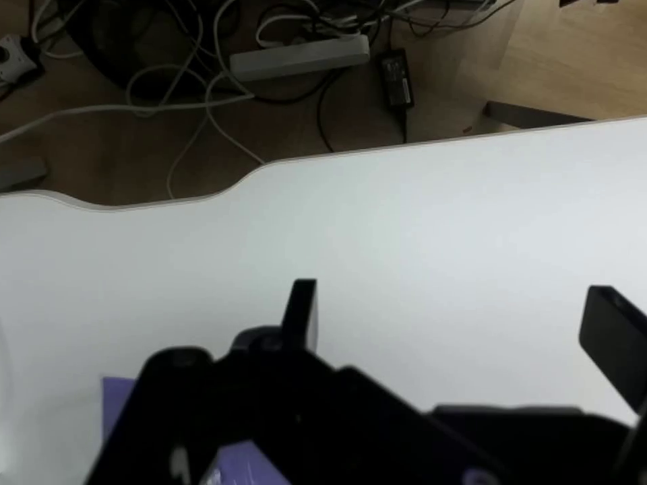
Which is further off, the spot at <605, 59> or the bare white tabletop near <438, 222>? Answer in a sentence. Of the spot at <605, 59> and the bare white tabletop near <438, 222>, the one farther from the camera is the spot at <605, 59>.
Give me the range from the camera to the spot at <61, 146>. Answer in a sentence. Measured from the camera, the spot at <61, 146> is 58.1 inches away.
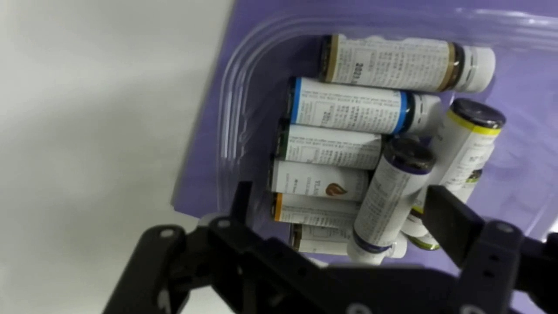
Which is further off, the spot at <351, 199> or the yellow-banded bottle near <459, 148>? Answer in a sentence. Of the spot at <351, 199> and the yellow-banded bottle near <459, 148>, the one farther from the camera is the spot at <351, 199>.
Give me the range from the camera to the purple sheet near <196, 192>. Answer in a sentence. Measured from the camera, the purple sheet near <196, 192> is 9.1 inches away.
